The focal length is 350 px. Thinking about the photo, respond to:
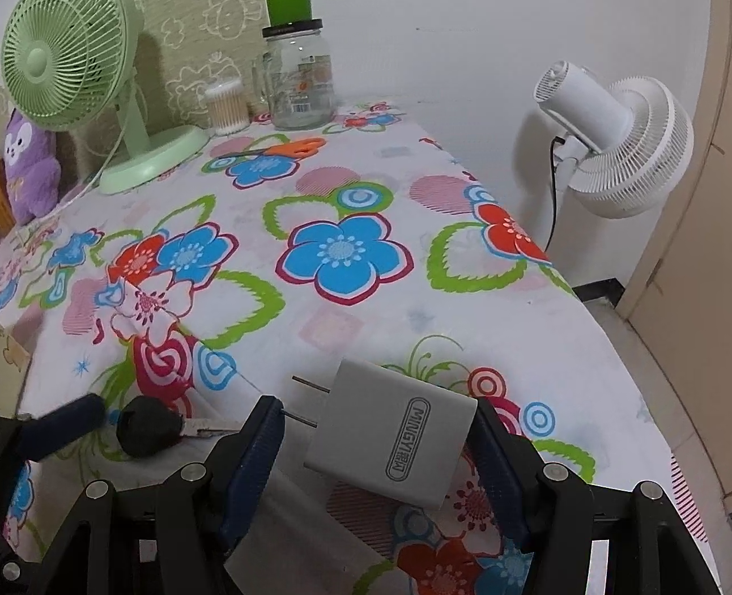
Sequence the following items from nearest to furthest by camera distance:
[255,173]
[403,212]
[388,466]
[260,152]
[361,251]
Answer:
[388,466], [361,251], [403,212], [255,173], [260,152]

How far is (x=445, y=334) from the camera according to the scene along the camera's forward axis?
6.39 inches

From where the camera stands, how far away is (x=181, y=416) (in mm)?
136

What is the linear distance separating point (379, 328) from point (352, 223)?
0.306ft

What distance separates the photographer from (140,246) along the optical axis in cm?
24.3

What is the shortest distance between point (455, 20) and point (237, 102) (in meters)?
0.367

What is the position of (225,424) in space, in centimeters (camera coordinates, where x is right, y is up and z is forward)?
(-6.1, -5.4, 13.5)

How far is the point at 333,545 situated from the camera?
0.327 feet

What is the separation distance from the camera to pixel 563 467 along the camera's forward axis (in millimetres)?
70

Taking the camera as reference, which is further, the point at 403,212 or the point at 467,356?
the point at 403,212

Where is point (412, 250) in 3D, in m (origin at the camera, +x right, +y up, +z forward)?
(0.028, 0.029, 0.208)

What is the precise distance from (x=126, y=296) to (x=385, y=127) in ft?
1.052

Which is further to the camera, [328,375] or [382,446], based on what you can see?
[328,375]

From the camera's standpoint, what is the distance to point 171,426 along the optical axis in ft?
0.429

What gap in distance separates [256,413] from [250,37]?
53.3cm

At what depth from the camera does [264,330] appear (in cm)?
17.1

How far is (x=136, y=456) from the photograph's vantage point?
0.123m
